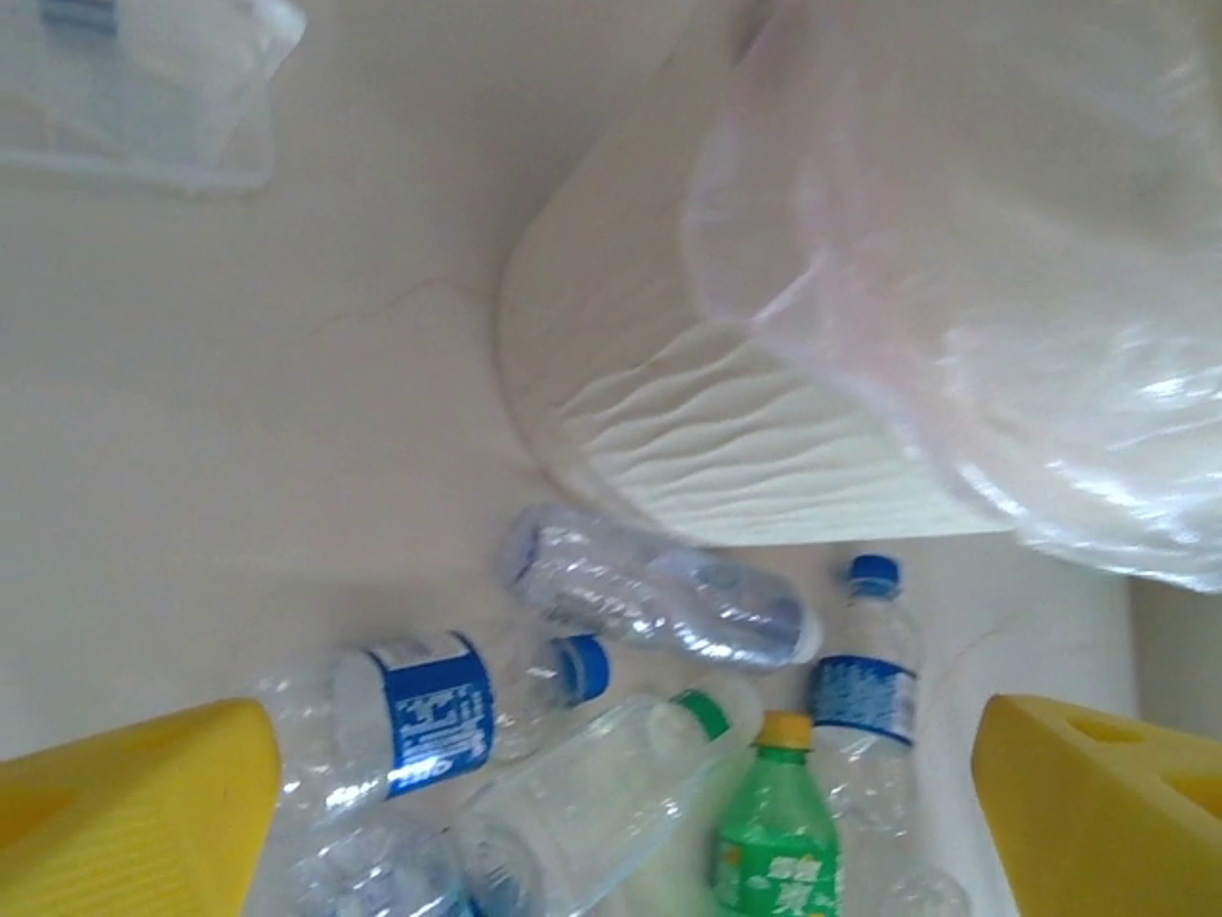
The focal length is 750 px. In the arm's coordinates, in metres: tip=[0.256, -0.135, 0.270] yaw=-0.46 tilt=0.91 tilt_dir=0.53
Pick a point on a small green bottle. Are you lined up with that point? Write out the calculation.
Small green bottle: pixel (778, 845)
Going straight down, the gripper lands at: (255, 694)
Offset right in the image ≈ 0.230 m
Offset up in the image ≈ -0.073 m
Image right, in the arm's axes = (cos(yaw), sin(yaw)) = (cos(-0.46), sin(-0.46)) = (0.896, -0.444)
Image up, in the arm's axes = (-sin(yaw), cos(yaw)) = (0.444, 0.896)
Move = offset right · image right + offset up · image up = 0.230 · (0.896, -0.444) + (-0.073) · (0.444, 0.896) = (0.174, -0.168) m
Target = tip + move = (0.256, -0.135) + (0.174, -0.168) = (0.430, -0.303) m
Length of the move = √(0.174² + (-0.168)²) = 0.242 m
Lined up (within 0.02 m)? 0.242 ≥ 0.02, so no
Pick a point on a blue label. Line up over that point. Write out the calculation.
Blue label: pixel (860, 692)
Going straight down, the gripper lands at: (255, 694)
Offset right in the image ≈ 0.302 m
Offset up in the image ≈ -0.004 m
Image right, in the arm's axes = (cos(yaw), sin(yaw)) = (cos(-0.46), sin(-0.46)) = (0.896, -0.444)
Image up, in the arm's axes = (-sin(yaw), cos(yaw)) = (0.444, 0.896)
Move = offset right · image right + offset up · image up = 0.302 · (0.896, -0.444) + (-0.004) · (0.444, 0.896) = (0.269, -0.138) m
Target = tip + move = (0.256, -0.135) + (0.269, -0.138) = (0.525, -0.273) m
Length of the move = √(0.269² + (-0.138)²) = 0.302 m
Lined up before moving (within 0.02 m)? 0.302 ≥ 0.02, so no
